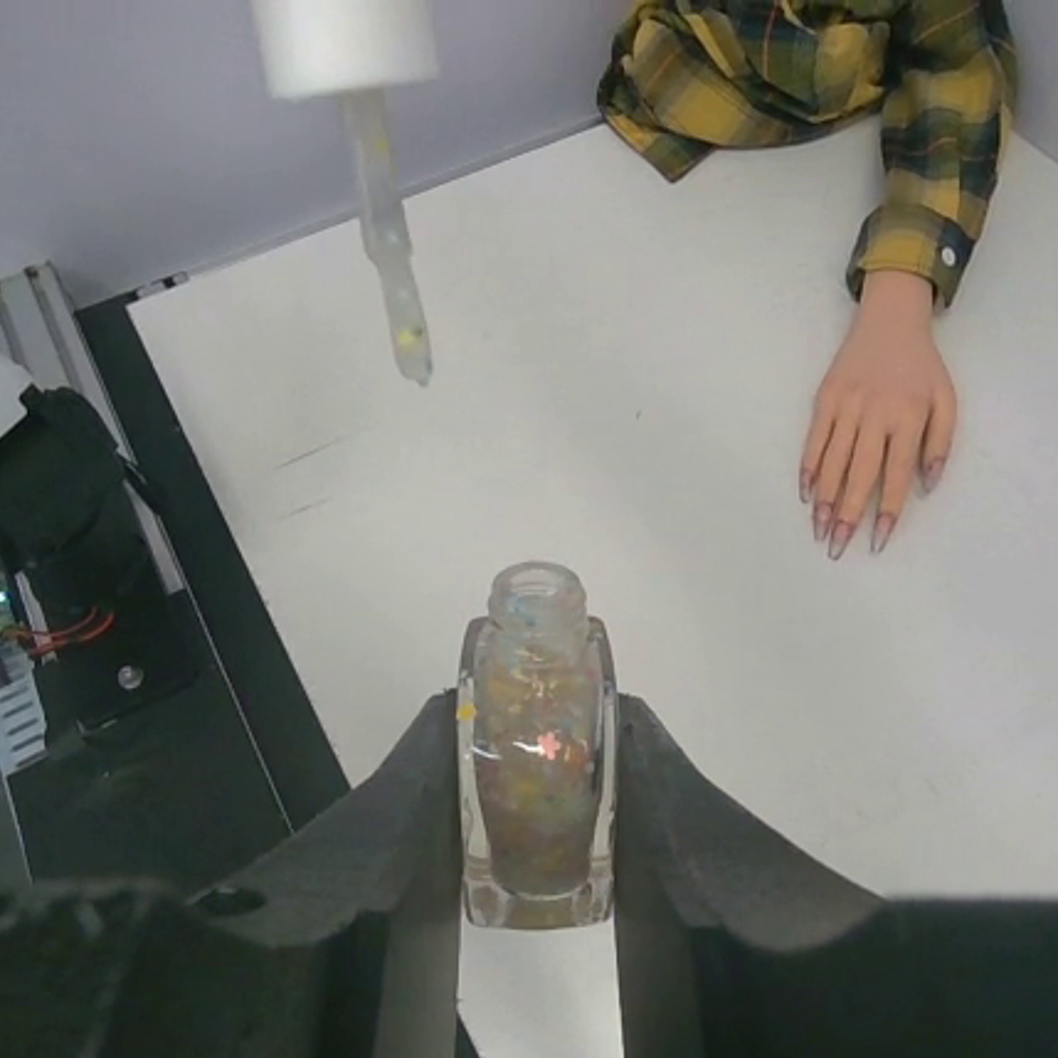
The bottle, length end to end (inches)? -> 1.9
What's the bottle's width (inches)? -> 0.8
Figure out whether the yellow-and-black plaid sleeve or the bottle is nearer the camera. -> bottle
